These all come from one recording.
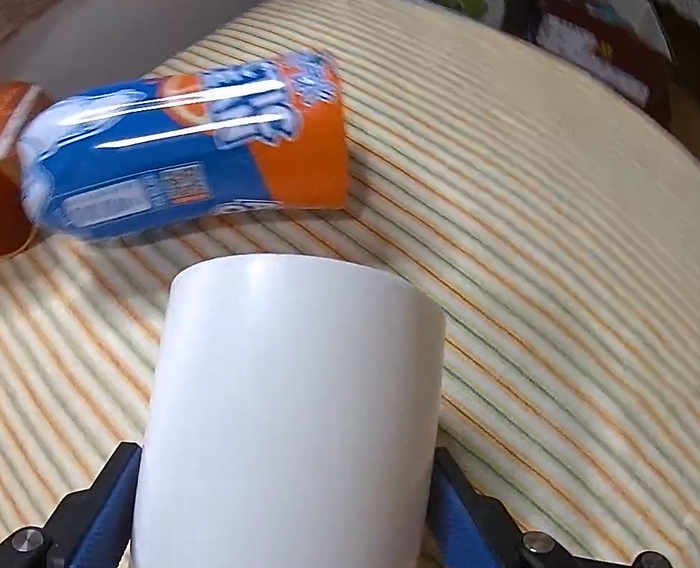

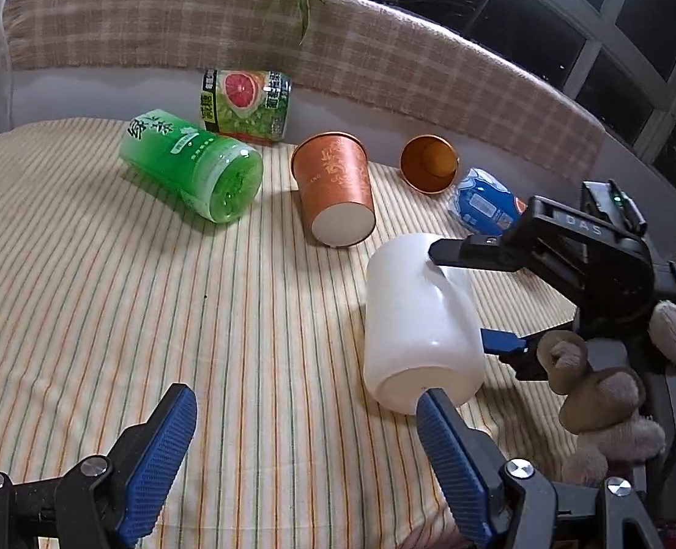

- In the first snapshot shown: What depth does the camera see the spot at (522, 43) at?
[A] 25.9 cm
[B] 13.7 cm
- [A] 25.9 cm
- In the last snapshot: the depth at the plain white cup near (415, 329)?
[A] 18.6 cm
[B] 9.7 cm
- [A] 18.6 cm
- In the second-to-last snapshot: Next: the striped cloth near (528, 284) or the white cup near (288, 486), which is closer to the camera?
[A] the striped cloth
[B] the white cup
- [B] the white cup
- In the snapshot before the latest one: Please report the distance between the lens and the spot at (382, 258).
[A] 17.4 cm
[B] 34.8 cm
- [A] 17.4 cm
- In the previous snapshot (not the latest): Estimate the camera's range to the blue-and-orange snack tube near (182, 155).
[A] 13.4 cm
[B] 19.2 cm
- [A] 13.4 cm
